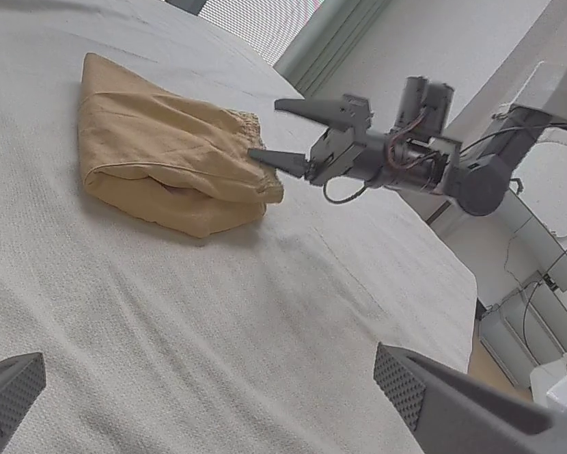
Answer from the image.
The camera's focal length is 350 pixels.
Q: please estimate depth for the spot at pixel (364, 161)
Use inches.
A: 15.3 in.
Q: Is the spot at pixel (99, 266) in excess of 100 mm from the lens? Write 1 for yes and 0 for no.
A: 1
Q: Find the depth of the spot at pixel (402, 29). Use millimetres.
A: 1966 mm.
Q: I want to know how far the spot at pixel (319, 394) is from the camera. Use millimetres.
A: 315 mm.
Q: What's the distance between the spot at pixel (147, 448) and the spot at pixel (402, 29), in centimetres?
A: 236.7 cm.
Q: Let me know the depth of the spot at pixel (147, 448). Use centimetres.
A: 17.9 cm.
